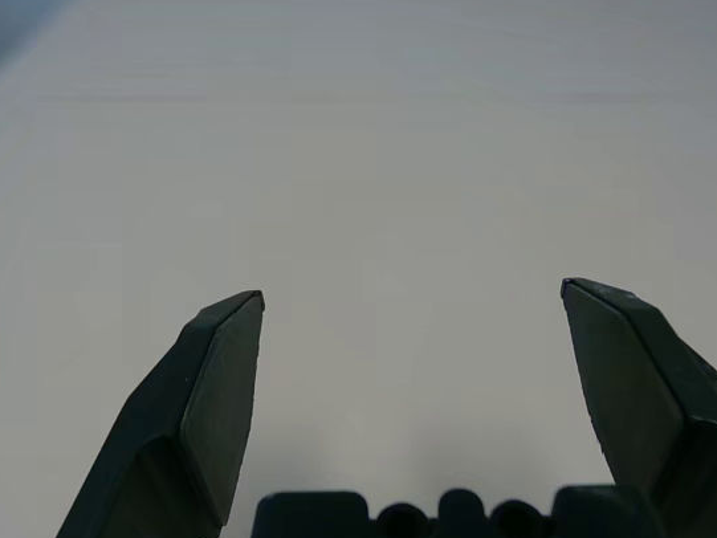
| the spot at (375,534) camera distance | 5.8 cm |
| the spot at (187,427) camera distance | 7.7 cm |
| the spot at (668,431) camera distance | 7.4 cm |
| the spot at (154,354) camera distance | 23.2 cm |
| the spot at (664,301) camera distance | 27.0 cm |
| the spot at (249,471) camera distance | 19.2 cm |
